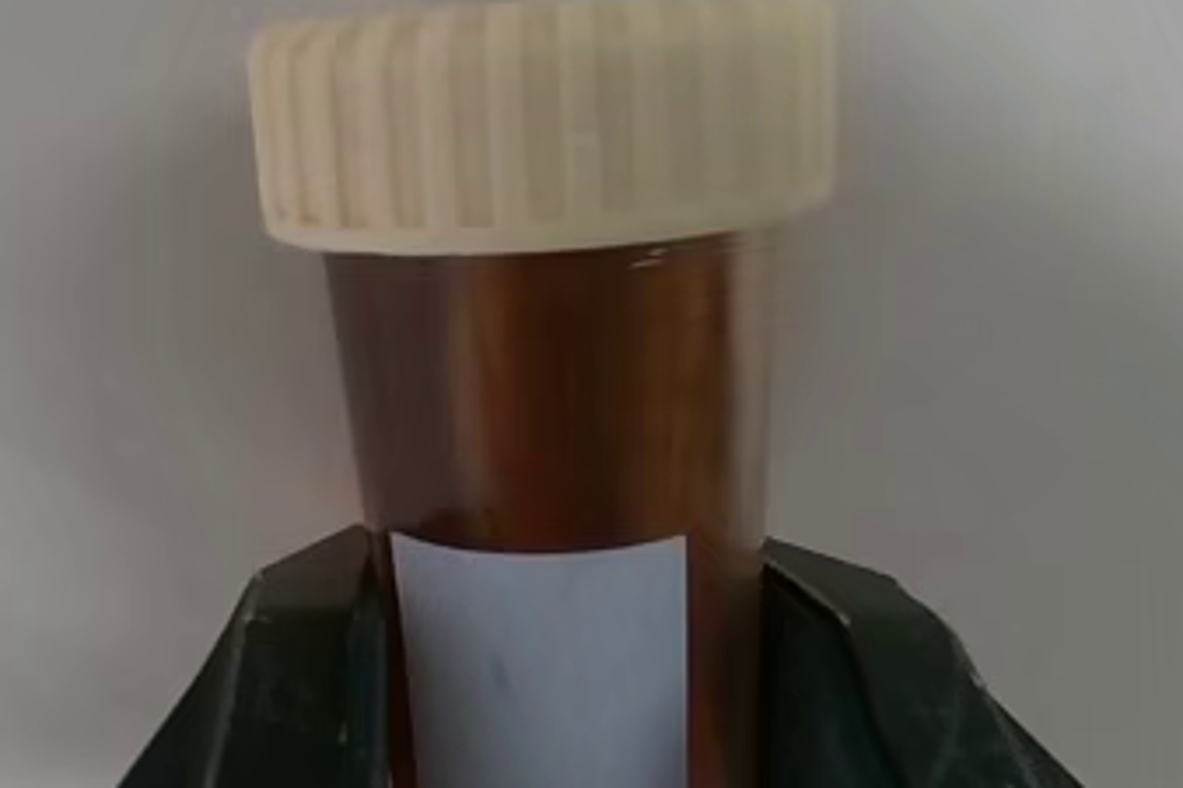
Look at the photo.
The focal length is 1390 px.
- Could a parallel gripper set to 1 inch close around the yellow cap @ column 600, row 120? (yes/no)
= Yes
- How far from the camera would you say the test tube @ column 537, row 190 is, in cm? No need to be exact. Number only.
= 7
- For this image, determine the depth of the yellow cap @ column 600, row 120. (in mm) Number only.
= 72
